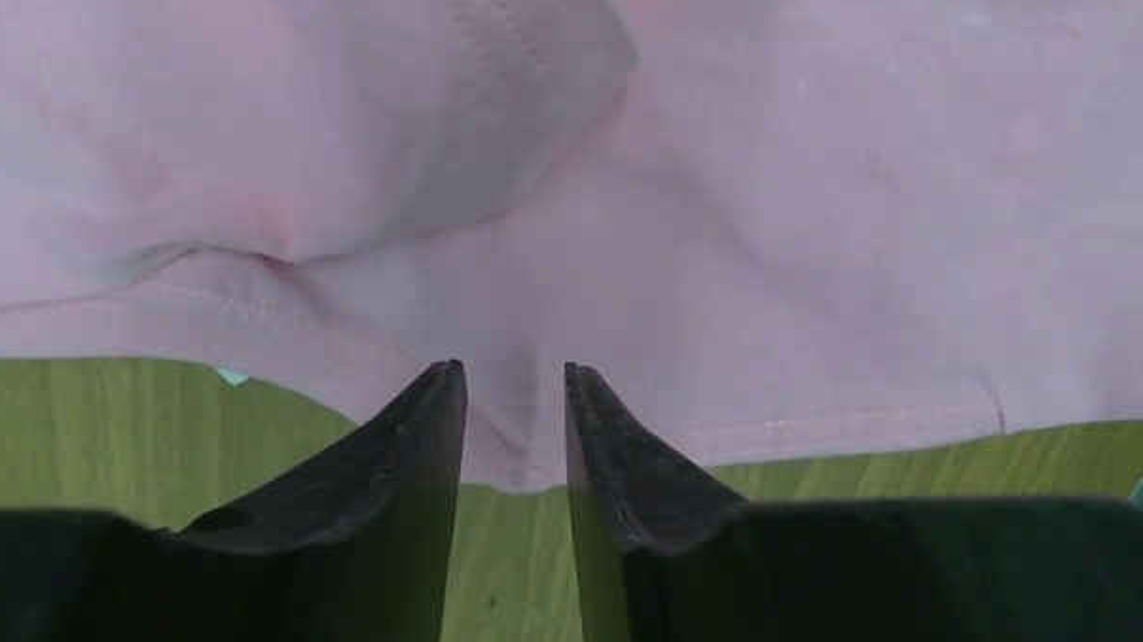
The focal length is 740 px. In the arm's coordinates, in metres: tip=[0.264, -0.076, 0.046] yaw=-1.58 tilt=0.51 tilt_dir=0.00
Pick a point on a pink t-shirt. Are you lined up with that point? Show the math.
Pink t-shirt: pixel (840, 173)
Where the gripper would land: (518, 309)
Gap right in the picture ≈ 0.075 m
Gap up in the picture ≈ 0.033 m
Picture right, in the arm's axes = (cos(yaw), sin(yaw)) = (cos(-1.58), sin(-1.58)) = (-0.009, -1.000)
Picture up, in the arm's axes = (-sin(yaw), cos(yaw)) = (1.000, -0.009)
Move = gap right * picture right + gap up * picture up = 0.075 * (-0.009, -1.000) + 0.033 * (1.000, -0.009) = (0.032, -0.075) m
Goal = tip + move = (0.264, -0.076) + (0.032, -0.075) = (0.296, -0.151) m
Distance to move = sqrt(0.032^2 + (-0.075)^2) = 0.082 m
Lined up (within 0.02 m)? 0.082 >= 0.02, so no
